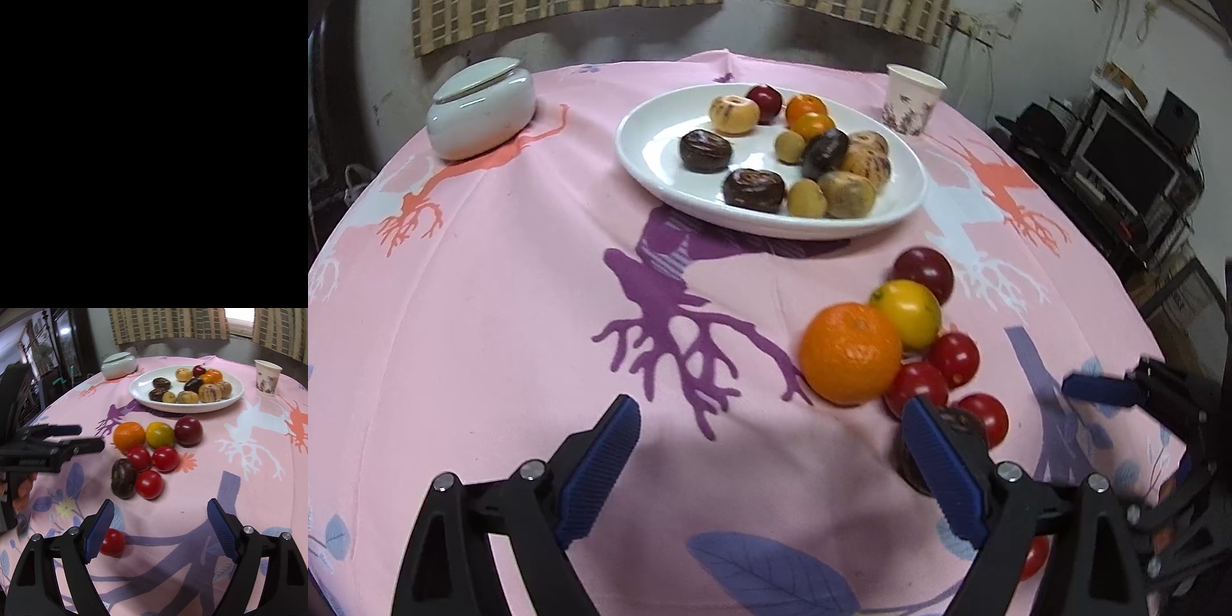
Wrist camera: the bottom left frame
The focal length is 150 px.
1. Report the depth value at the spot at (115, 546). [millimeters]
Around 114 mm
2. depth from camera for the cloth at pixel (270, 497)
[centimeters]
Around 12.2 cm
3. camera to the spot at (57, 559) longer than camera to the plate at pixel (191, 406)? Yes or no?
No
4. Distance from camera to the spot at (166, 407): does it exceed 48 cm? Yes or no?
No
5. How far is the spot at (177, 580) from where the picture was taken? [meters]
Around 0.099 m
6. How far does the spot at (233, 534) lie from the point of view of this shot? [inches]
Around 2.6 in
